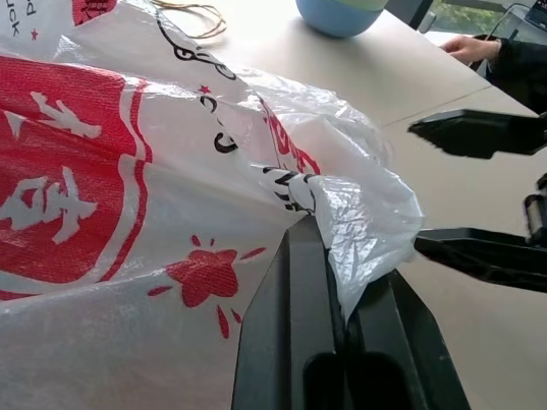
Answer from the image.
At what distance from the camera does the point at (354, 33) appear? -> 20.4 inches.
distance camera the point at (138, 169) -> 5.2 inches.
Which is closer to the camera if you compare the point at (236, 50) and the point at (159, 126)? -> The point at (159, 126).
What's the depth of the point at (277, 224) in this frame? -> 4.4 inches.
Between the point at (485, 57) and the point at (248, 195), which is nearer the lens? -> The point at (248, 195).
How distant is the point at (354, 33) from the point at (138, 169)? -> 18.3 inches.
